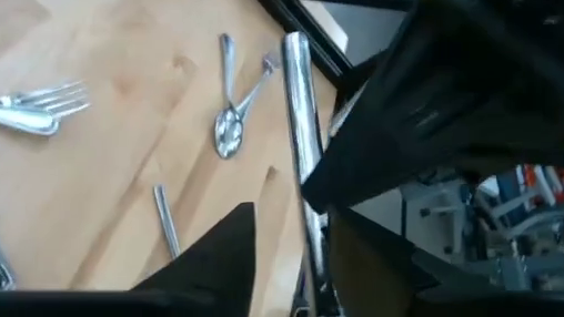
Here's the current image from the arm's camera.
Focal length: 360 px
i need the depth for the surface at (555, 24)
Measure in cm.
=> approx. 9.8 cm
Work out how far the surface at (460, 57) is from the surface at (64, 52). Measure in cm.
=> approx. 32.6 cm
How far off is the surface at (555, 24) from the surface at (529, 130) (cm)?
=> approx. 2.8 cm
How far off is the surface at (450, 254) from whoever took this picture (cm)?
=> approx. 291.5 cm
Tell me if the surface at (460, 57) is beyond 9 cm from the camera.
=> yes
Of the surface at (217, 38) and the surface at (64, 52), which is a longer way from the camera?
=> the surface at (217, 38)
